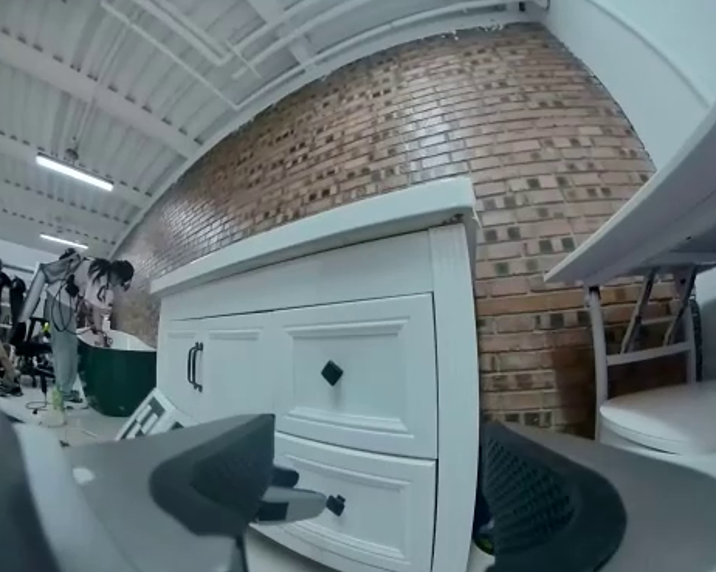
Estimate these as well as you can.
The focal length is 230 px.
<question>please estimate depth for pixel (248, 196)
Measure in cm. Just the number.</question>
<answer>144.0</answer>
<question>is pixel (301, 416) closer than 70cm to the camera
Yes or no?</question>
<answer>yes</answer>
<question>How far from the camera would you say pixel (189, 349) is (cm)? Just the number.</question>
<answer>52.6</answer>
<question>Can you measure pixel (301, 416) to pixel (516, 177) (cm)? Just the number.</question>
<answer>93.9</answer>
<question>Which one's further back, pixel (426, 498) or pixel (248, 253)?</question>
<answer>pixel (248, 253)</answer>
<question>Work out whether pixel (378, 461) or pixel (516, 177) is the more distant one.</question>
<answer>pixel (516, 177)</answer>
